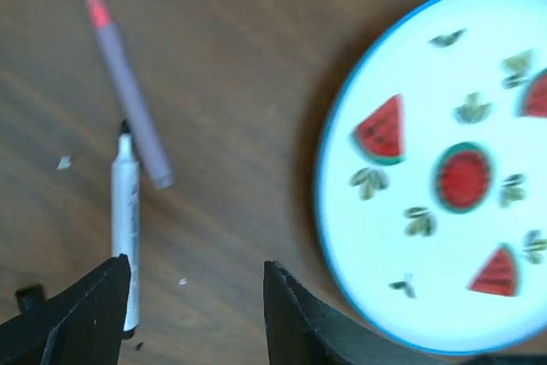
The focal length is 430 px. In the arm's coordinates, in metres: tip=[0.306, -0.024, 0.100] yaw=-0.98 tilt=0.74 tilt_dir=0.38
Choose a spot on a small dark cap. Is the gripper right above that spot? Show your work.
Small dark cap: pixel (29, 294)
Going straight down, the gripper lands at: (171, 227)
Gap right in the image ≈ -0.072 m
Gap up in the image ≈ -0.031 m
Image right, in the arm's axes = (cos(yaw), sin(yaw)) = (cos(-0.98), sin(-0.98)) = (0.557, -0.830)
Image up, in the arm's axes = (-sin(yaw), cos(yaw)) = (0.830, 0.557)
Move = gap right · image right + gap up · image up = -0.072 · (0.557, -0.830) + (-0.031) · (0.830, 0.557) = (-0.066, 0.042) m
Target = tip + move = (0.306, -0.024) + (-0.066, 0.042) = (0.240, 0.018) m
Distance to move = √((-0.066)² + 0.042²) = 0.078 m
Lined up (within 0.02 m)? 0.078 ≥ 0.02, so no
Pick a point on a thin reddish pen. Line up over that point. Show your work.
Thin reddish pen: pixel (123, 75)
Going straight down, the gripper lands at: (171, 227)
Gap right in the image ≈ -0.023 m
Gap up in the image ≈ 0.076 m
Image right, in the arm's axes = (cos(yaw), sin(yaw)) = (cos(-0.98), sin(-0.98)) = (0.557, -0.830)
Image up, in the arm's axes = (-sin(yaw), cos(yaw)) = (0.830, 0.557)
Move = gap right · image right + gap up · image up = -0.023 · (0.557, -0.830) + 0.076 · (0.830, 0.557) = (0.050, 0.061) m
Target = tip + move = (0.306, -0.024) + (0.050, 0.061) = (0.356, 0.037) m
Distance to move = √(0.050² + 0.061²) = 0.079 m
Already lined up (within 0.02 m)? 0.079 ≥ 0.02, so no
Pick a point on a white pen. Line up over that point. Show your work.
White pen: pixel (125, 230)
Going straight down, the gripper lands at: (171, 227)
Gap right in the image ≈ -0.023 m
Gap up in the image ≈ 0.001 m
Image right, in the arm's axes = (cos(yaw), sin(yaw)) = (cos(-0.98), sin(-0.98)) = (0.557, -0.830)
Image up, in the arm's axes = (-sin(yaw), cos(yaw)) = (0.830, 0.557)
Move = gap right · image right + gap up · image up = -0.023 · (0.557, -0.830) + 0.001 · (0.830, 0.557) = (-0.012, 0.020) m
Target = tip + move = (0.306, -0.024) + (-0.012, 0.020) = (0.294, -0.004) m
Distance to move = √((-0.012)² + 0.020²) = 0.023 m
Already lined up (within 0.02 m)? 0.023 ≥ 0.02, so no
